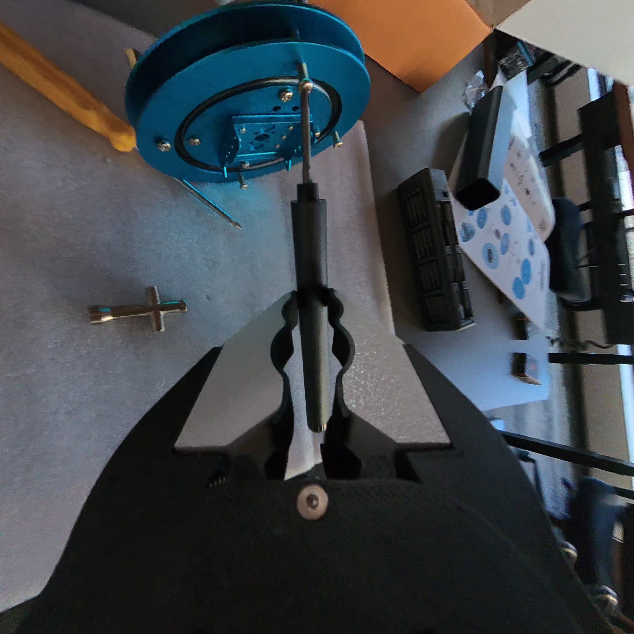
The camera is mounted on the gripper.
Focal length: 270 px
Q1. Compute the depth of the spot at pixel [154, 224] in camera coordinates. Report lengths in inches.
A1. ~6.5 inches.

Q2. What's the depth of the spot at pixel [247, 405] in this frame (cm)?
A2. ~7.4 centimetres.

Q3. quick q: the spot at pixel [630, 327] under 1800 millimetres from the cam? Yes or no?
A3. Yes.

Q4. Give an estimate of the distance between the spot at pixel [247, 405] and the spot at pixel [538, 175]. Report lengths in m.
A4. ~0.691 metres.

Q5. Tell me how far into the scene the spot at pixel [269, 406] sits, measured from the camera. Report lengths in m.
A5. ~0.073 metres.

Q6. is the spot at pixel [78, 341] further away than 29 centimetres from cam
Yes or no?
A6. No.

